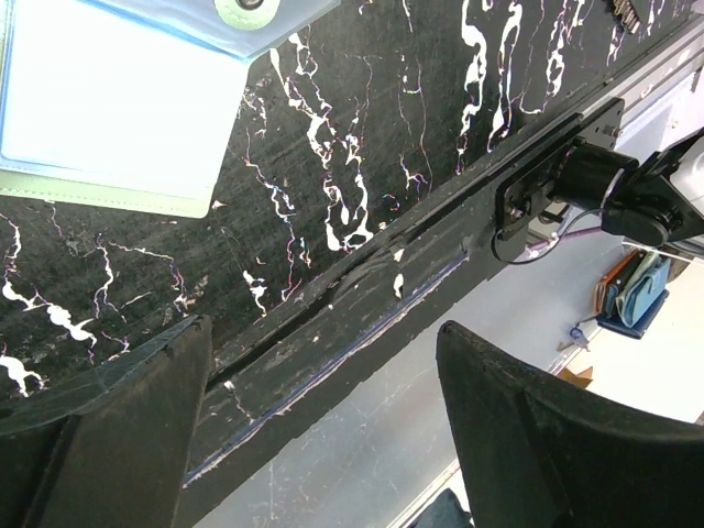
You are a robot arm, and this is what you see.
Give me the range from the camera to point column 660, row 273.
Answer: Roughly 0.800 meters.
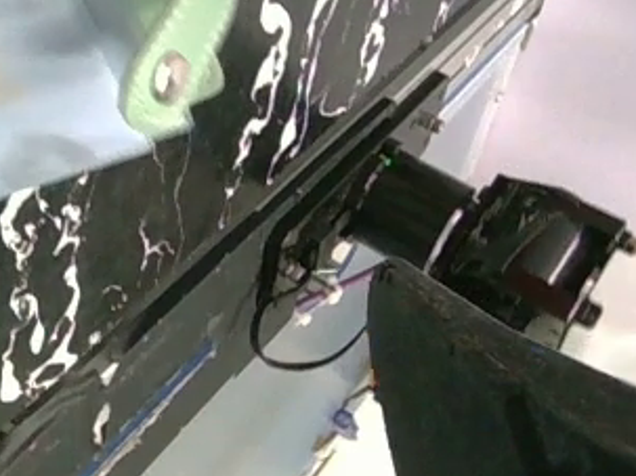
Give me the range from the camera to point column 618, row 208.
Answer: Roughly 0.830 meters.
